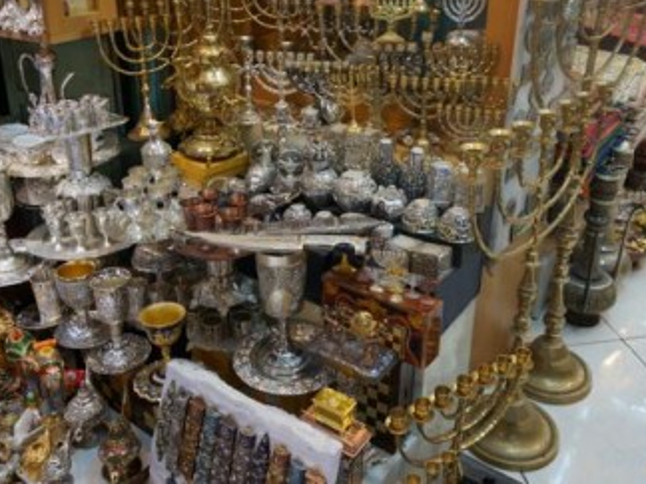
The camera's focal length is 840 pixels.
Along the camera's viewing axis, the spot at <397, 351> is 1.44 m out.
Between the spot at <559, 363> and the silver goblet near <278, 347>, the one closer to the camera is the silver goblet near <278, 347>.
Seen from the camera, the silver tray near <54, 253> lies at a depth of 1.56 m.
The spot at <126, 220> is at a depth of 1.61 m.
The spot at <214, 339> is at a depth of 1.56 m.
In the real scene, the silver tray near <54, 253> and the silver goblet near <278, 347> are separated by 0.46 m, point to point.
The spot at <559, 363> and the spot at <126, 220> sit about 1.06 m from each other.
